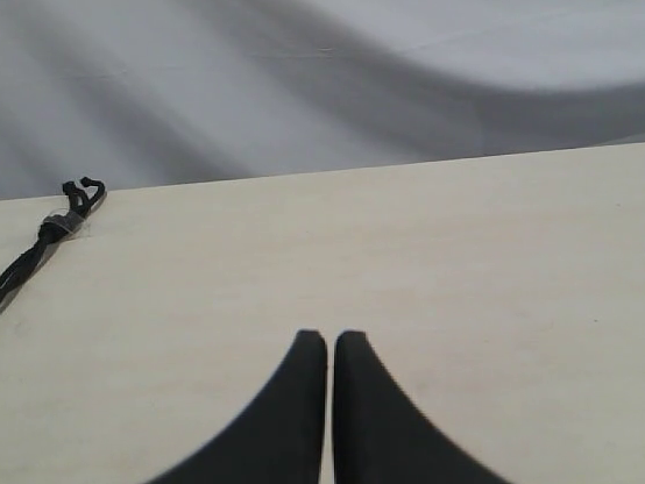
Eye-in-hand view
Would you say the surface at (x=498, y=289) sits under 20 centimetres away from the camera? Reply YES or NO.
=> NO
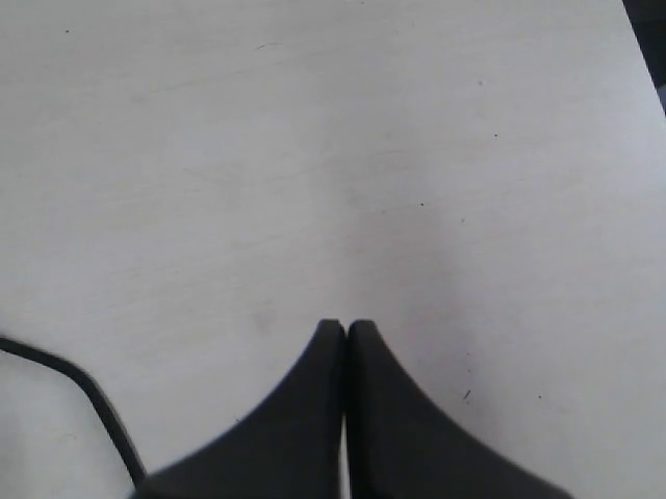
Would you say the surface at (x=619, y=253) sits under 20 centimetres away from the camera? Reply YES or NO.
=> NO
